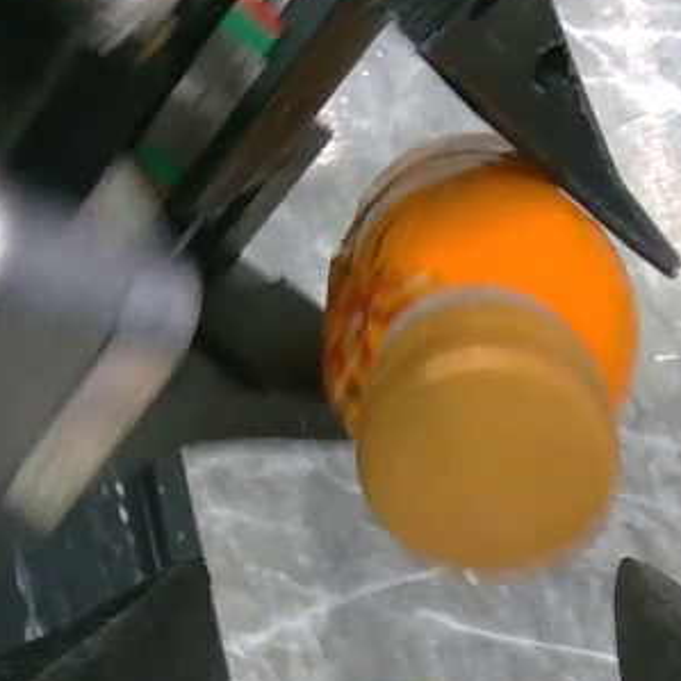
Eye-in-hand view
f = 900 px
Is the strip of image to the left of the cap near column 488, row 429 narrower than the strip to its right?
no

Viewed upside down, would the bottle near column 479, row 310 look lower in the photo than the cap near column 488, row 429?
yes

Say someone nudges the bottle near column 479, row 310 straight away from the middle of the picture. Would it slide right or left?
right

